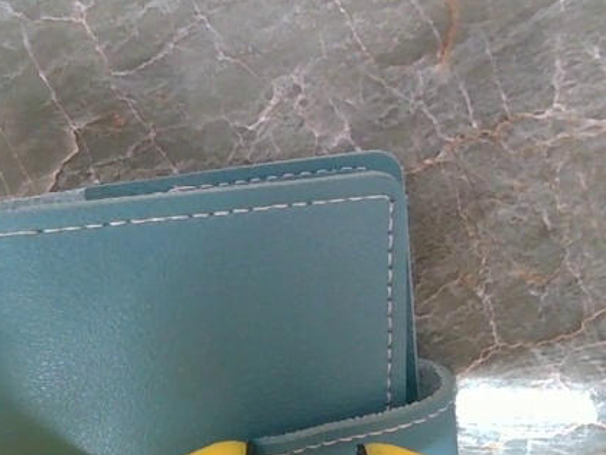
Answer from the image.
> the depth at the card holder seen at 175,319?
Approx. 3.4 inches.
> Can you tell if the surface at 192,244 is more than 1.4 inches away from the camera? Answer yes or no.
Yes.
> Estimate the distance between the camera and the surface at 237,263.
Approx. 3.4 inches.
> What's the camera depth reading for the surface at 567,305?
Approx. 4.1 inches.
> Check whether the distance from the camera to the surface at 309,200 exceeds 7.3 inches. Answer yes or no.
No.
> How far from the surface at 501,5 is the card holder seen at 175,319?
Approx. 2.9 inches.
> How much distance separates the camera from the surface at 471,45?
Approx. 3.9 inches.
